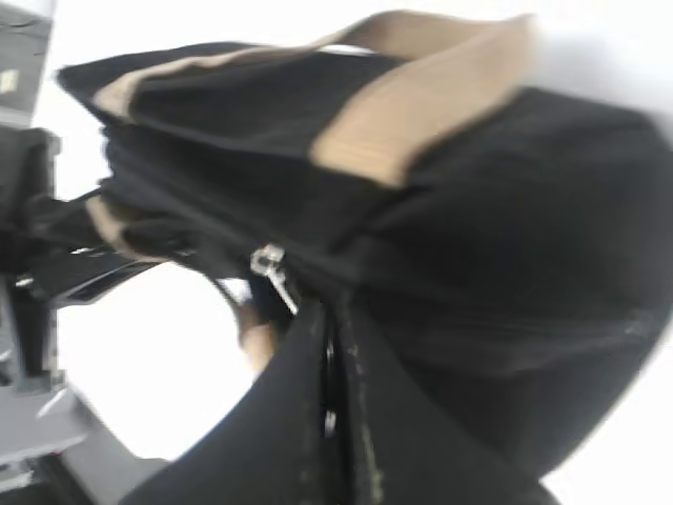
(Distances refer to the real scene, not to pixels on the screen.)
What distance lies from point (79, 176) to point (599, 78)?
55.2 cm

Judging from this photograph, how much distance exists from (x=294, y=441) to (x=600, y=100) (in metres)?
0.249

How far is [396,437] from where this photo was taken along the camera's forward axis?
0.069 meters

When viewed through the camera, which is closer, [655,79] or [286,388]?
[286,388]

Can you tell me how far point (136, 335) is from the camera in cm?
52.0

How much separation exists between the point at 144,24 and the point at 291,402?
1.758ft

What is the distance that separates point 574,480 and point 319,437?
0.245 metres

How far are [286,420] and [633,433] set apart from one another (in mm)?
234

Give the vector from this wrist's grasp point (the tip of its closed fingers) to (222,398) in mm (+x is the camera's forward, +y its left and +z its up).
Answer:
(311, 96, -112)

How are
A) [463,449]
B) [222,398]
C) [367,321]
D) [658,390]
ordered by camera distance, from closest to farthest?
[463,449] → [367,321] → [658,390] → [222,398]

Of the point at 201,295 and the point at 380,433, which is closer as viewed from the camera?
the point at 380,433

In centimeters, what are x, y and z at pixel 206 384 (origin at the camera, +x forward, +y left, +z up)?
(44.5, 11.4, -13.0)

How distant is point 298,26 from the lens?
15.24 inches

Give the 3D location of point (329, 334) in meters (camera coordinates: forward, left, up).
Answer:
(0.105, 0.002, -0.020)

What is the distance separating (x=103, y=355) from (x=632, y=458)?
50.1 cm

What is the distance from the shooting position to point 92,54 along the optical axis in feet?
1.940

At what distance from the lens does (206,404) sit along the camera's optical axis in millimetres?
445

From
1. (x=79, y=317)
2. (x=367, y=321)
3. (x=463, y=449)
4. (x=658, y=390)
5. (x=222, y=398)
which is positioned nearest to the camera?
(x=463, y=449)

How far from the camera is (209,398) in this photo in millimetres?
443

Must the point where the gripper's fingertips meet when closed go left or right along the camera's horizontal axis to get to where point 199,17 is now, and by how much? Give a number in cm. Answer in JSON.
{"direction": "left", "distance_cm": 12.3}

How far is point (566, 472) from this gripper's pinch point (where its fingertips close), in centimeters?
20.6

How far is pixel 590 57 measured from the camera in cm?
26.0

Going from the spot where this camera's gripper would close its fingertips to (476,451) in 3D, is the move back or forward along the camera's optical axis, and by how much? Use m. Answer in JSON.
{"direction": "back", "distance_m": 0.055}

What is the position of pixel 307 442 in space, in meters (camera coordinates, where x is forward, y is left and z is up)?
(0.067, 0.004, -0.027)

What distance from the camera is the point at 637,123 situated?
230 mm

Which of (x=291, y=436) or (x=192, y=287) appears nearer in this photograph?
(x=291, y=436)

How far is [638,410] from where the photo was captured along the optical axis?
24.2 centimetres
